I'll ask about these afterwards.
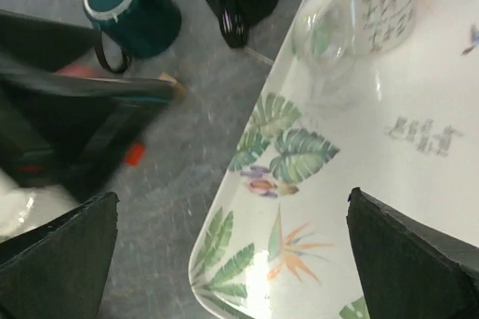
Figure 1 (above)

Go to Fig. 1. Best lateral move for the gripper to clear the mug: right.
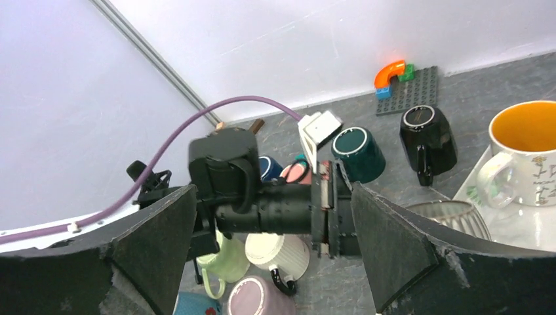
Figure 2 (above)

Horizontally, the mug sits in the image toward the right.
